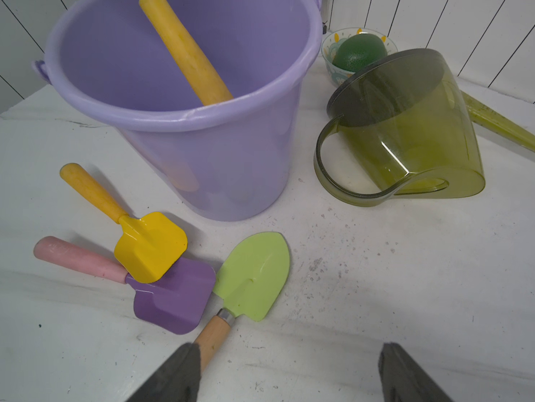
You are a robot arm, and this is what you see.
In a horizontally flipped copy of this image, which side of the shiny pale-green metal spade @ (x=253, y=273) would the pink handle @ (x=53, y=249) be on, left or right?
right
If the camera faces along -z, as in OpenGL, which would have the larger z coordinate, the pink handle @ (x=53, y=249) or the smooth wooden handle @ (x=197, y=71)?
the smooth wooden handle
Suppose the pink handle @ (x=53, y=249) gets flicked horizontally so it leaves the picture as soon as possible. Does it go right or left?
left
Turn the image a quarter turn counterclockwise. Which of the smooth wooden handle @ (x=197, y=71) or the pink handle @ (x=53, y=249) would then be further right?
the pink handle
